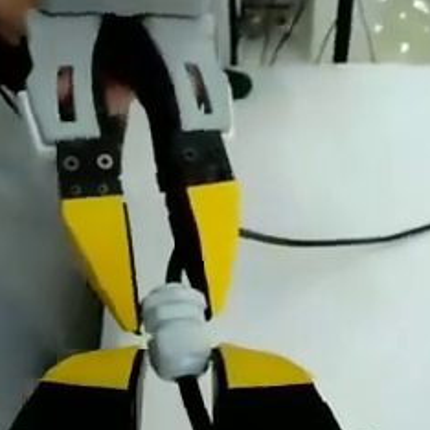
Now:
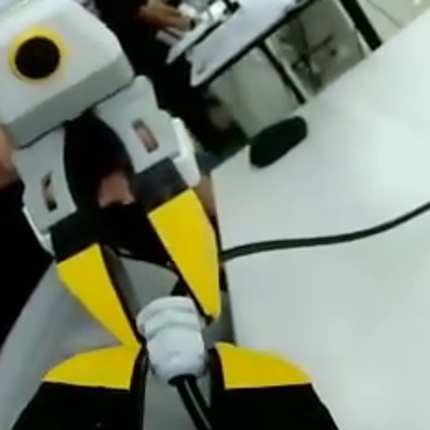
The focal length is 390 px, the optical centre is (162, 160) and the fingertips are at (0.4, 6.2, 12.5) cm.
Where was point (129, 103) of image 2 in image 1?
[191, 40]
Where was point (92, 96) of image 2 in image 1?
[160, 7]
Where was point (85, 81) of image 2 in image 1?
out of view
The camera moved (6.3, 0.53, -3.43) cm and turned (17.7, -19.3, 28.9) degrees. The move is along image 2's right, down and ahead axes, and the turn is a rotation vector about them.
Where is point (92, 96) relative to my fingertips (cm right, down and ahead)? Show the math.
Same point in image 1: (160, 7)
Lens distortion: small
Without the rotation = (160, 7) rotated by (-17.7, 19.3, -28.9) degrees = (244, 115)
Parallax in x = 244 - 92 = 152 px
Pixels from centre = 244 - 162 = 82 px
Depth = (focal length * move right - pixels from centre * move ahead) / parallax = (390 * 6.3 - 82 * (-3.43)) / 152 = (2457 - (-281.26)) / 152 = 2738.26 / 152 = 18.0 cm
Right of the camera = (x - centre x) * depth / focal length = (92 - 162) * 18.0 / 390 = -3.2 cm
Down from the camera = (y - centre y) * depth / focal length = (96 - 160) * 18.0 / 390 = -3.0 cm
Offset = (right, down, depth) - fingertips = (-3.2, -3.0, 18.0) - (0.4, 6.2, 12.5) = (-3.6, -9.2, 5.5) cm
Would closing now pinch that exact spot? no
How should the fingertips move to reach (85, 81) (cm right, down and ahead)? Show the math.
Same point in image 1: out of view, so can't triangulate
Estimated depth ≈ 17.8 cm
Right of the camera = (x - centre x) * depth / focal length = (85 - 162) * 17.8 / 390 = -3.5 cm
Down from the camera = (y - centre y) * depth / focal length = (81 - 160) * 17.8 / 390 = -3.6 cm
Offset = (right, down, depth) - fingertips = (-3.5, -3.6, 17.8) - (0.4, 6.2, 12.5) = (-3.9, -9.8, 5.3) cm
Would closing now pinch that exact spot? no
